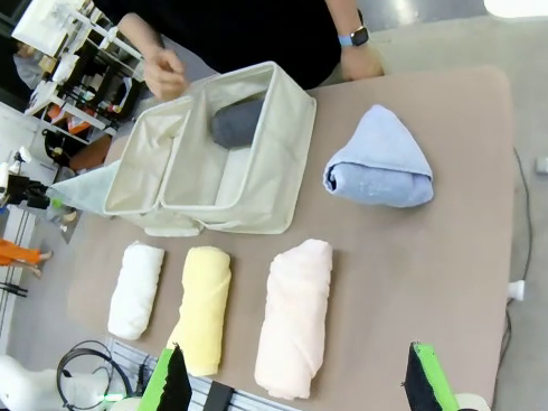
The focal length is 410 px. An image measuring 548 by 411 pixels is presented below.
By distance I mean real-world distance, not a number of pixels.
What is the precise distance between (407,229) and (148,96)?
3.05m

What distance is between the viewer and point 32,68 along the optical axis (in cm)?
333.3

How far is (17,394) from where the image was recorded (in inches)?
30.40

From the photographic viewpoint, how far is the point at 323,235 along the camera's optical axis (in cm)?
67.1

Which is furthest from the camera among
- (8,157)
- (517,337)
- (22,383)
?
(8,157)

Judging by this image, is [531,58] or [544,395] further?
[531,58]

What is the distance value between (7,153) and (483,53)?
4661mm

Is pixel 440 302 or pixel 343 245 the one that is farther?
pixel 343 245

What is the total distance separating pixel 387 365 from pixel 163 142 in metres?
0.76

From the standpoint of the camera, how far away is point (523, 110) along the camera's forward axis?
4.581ft

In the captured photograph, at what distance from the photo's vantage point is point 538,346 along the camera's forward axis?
42.94 inches

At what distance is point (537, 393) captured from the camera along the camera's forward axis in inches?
40.67

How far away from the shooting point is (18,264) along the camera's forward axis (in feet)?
11.38

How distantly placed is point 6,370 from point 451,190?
3.490ft

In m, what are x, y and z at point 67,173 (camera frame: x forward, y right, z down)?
(3.981, -2.211, -0.373)

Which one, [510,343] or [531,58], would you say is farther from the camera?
[531,58]

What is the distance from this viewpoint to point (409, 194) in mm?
536

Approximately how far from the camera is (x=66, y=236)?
3396 millimetres

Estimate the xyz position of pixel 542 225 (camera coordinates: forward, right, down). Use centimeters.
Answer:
(122.1, 94.9, 5.8)

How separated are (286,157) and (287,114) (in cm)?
7.5

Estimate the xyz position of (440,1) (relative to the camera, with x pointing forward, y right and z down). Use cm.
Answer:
(188.1, 86.9, -111.5)

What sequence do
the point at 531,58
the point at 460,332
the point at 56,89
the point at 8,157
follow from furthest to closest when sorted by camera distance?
the point at 8,157, the point at 56,89, the point at 531,58, the point at 460,332

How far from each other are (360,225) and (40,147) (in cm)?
476.4
